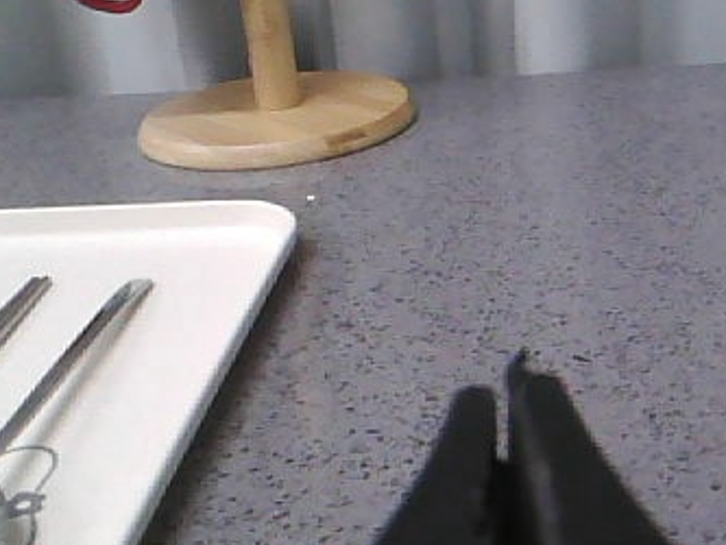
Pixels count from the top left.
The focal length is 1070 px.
Kindly provide the distance between pixel (312, 120) and pixel (11, 55). (Unit: cm) Answer in a sentence.
The actual distance between pixel (312, 120) and pixel (11, 55) is close to 26.1 cm.
Work out whether pixel (11, 55) or pixel (253, 175) is the more distant one. Answer in a sentence.
Given pixel (11, 55) and pixel (253, 175), the farther one from the lens is pixel (11, 55).
I'd like the distance from the camera to pixel (162, 243). (Unit: cm) Answer in a sentence.
The z-distance from the camera to pixel (162, 243) is 46.1 cm.
How far apart, point to point, are pixel (256, 306) and pixel (162, 243)? (Unit: cm) Answer in a sentence.
The distance of pixel (256, 306) from pixel (162, 243) is about 9.8 cm.
farther from camera: pixel (312, 120) than pixel (147, 454)?
yes
